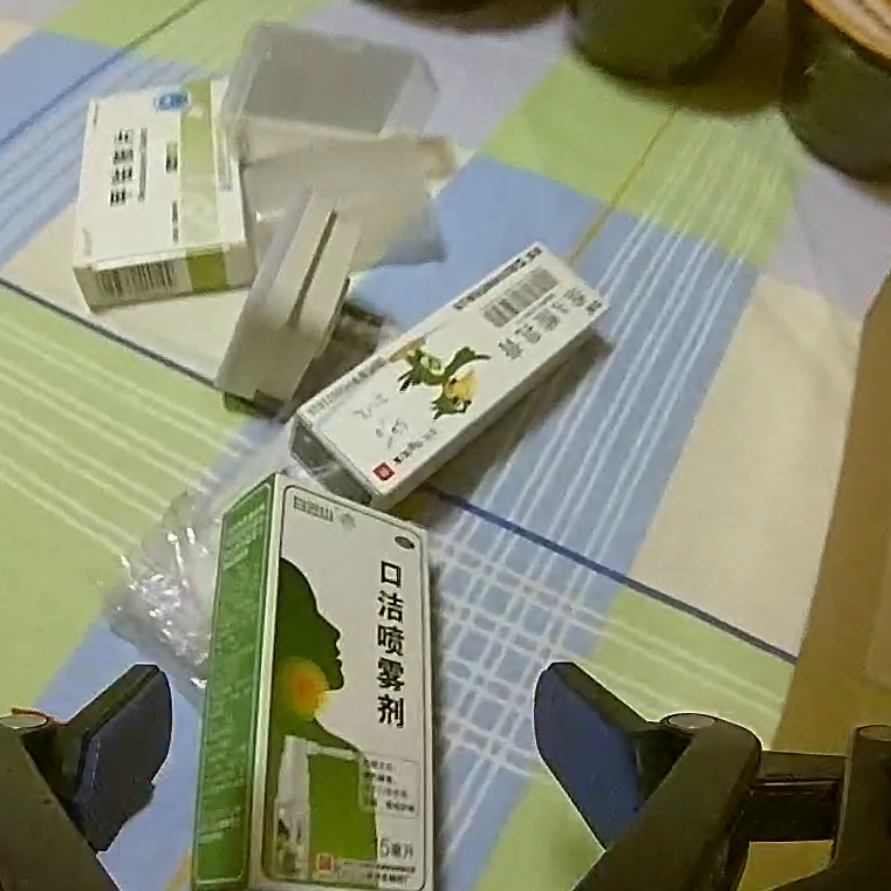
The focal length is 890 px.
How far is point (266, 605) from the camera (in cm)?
22.2
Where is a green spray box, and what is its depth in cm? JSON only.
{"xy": [315, 787], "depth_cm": 20.5}
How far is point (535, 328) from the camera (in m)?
0.290
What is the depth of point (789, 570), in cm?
27.2
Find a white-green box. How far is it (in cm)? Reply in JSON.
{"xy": [158, 227], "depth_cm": 33.2}
